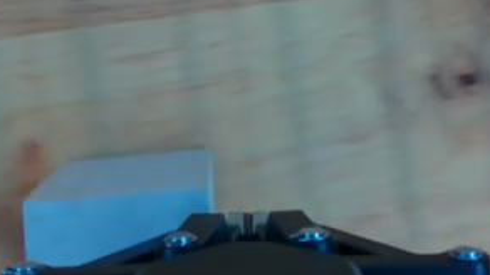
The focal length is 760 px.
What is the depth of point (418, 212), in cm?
31.3
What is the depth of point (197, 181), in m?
0.249
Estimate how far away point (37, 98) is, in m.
0.304
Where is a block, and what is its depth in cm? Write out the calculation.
Pixel: (116, 202)
Opposite edges: (24, 218), (211, 199)
Span in the image = √((211 - 24)² + (218 - 199)²) = 188 px
True span ≈ 5.8 cm
Distance from the camera = focal length · true span / span in the image = 760 · 5.8 / 188 = 23.4 cm
